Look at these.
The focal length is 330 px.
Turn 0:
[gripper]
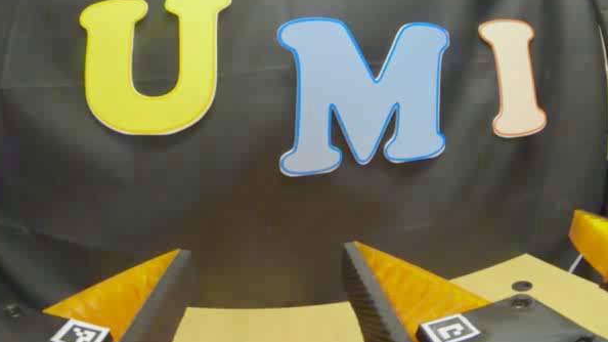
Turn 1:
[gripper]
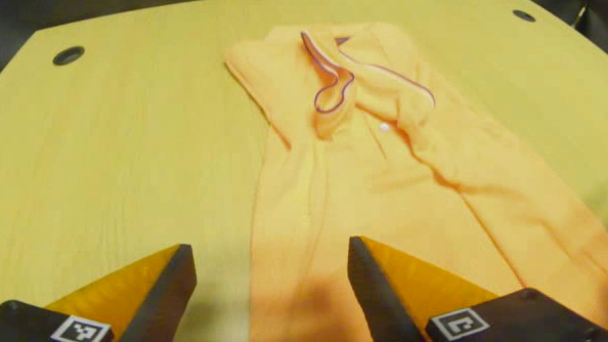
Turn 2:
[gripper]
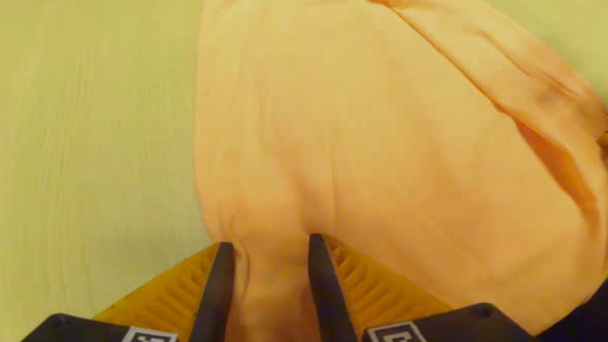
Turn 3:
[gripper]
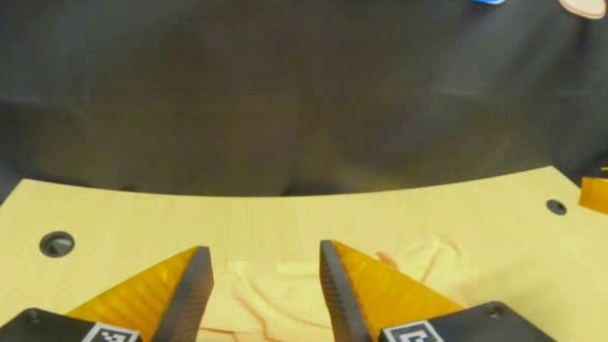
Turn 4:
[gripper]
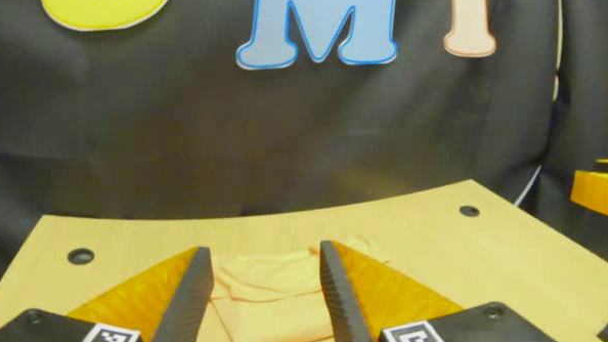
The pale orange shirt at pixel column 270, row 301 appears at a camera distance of 48.6 centimeters.
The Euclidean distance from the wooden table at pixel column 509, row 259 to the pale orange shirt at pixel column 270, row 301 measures 50.8 centimeters.
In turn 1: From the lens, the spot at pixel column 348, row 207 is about 24.7 centimeters away.
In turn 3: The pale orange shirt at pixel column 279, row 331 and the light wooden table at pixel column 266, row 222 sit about 20.3 centimeters from each other.
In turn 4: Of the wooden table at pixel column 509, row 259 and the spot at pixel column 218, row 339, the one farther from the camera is the wooden table at pixel column 509, row 259.
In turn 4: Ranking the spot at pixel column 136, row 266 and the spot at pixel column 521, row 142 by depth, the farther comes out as the spot at pixel column 521, row 142.
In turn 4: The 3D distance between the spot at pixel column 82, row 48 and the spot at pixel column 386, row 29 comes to 65.3 centimeters.
